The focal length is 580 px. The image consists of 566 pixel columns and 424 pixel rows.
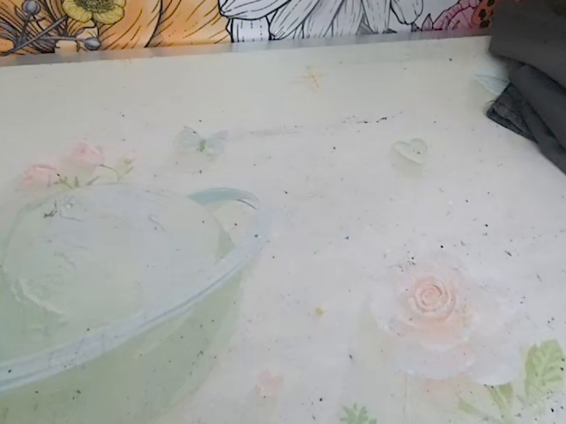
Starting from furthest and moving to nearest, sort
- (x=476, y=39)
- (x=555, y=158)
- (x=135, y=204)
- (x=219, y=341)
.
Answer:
(x=476, y=39)
(x=555, y=158)
(x=135, y=204)
(x=219, y=341)

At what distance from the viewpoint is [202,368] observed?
39.8 cm

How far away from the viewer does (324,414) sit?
1.253ft

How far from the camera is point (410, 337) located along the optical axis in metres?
0.42

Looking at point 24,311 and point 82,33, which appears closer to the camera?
point 24,311

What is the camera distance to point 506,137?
0.57m

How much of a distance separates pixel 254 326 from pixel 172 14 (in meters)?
0.35

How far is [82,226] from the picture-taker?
0.47 m

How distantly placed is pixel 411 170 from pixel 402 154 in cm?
2.0

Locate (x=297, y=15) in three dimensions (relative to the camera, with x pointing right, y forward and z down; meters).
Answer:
(0.019, 0.657, -0.214)

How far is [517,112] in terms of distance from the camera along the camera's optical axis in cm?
57.7

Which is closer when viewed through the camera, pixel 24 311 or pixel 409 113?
pixel 24 311

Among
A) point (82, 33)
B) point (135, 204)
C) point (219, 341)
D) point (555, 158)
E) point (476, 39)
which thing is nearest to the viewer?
point (219, 341)

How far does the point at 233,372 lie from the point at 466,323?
0.563ft

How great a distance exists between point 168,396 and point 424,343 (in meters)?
0.17

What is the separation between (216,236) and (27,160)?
0.552 ft

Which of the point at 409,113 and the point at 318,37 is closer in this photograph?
the point at 409,113

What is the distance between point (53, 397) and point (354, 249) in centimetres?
22.1

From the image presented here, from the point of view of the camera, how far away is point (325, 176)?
20.26 inches

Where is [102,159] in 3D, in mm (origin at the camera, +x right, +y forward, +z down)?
(-145, 510, -44)

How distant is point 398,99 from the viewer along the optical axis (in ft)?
1.94

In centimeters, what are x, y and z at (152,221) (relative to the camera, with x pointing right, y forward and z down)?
(-9.7, 47.2, 0.5)

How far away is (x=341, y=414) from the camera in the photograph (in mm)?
382
